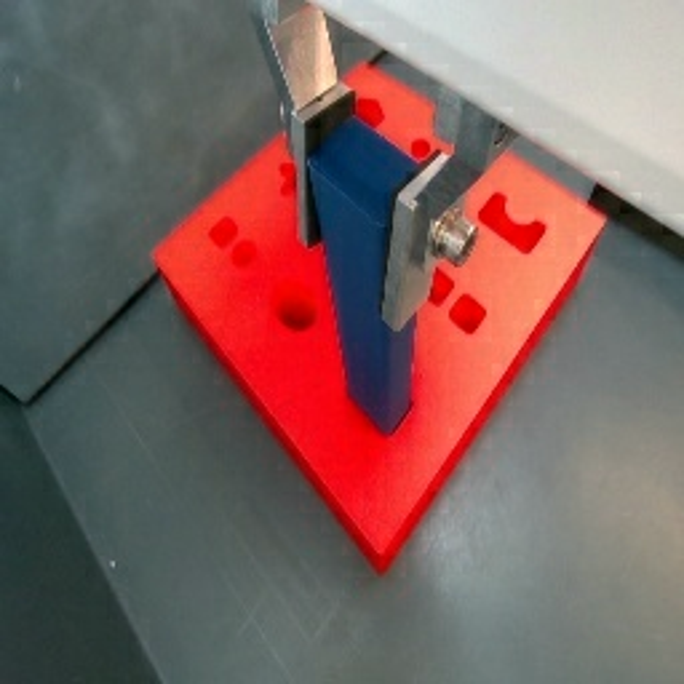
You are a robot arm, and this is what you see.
> How far away from the viewer does the point at 183,594 sit?
Around 10.2 in
> Estimate the distance between the camera and the point at 271,233.
Around 12.0 in
> Which sits further from the lens, the point at 161,68 or the point at 281,637?
The point at 161,68
> please estimate depth for the point at 567,434
Around 10.8 in
